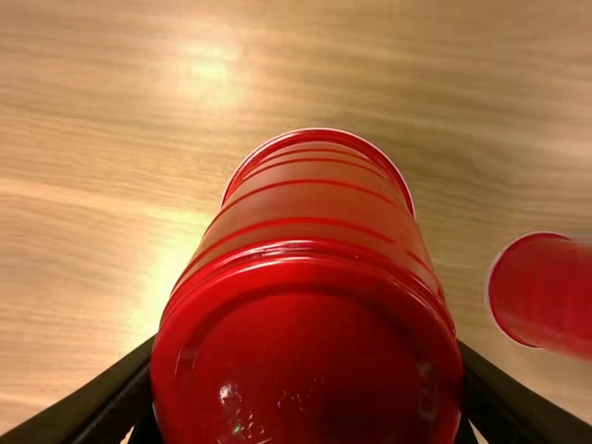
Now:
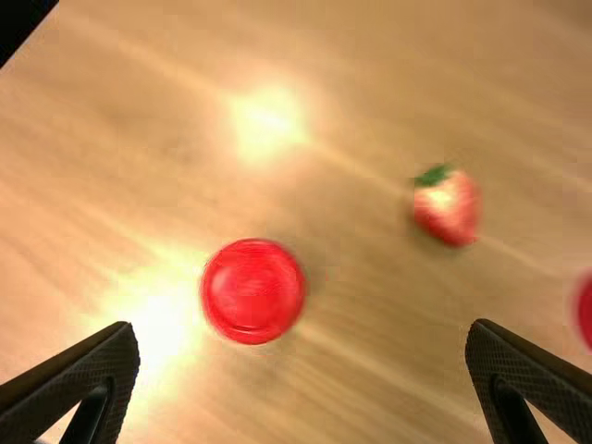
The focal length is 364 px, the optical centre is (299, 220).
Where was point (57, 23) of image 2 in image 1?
out of view
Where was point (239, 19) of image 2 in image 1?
out of view
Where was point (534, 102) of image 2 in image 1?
[404, 31]
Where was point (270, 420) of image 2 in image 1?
out of view
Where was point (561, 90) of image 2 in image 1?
out of view
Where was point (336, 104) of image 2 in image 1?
[130, 137]
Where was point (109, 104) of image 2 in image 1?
out of view
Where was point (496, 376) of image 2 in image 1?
on the gripper
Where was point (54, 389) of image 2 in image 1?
on the gripper
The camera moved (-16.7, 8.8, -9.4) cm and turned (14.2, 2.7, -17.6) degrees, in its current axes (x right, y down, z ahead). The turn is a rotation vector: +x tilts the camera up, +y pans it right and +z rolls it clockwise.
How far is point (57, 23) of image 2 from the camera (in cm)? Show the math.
Match in image 1: out of view, so can't triangulate
Estimated depth ≈ 36.0 cm
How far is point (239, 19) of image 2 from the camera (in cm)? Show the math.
Match in image 1: out of view, so can't triangulate
Estimated depth ≈ 38.4 cm
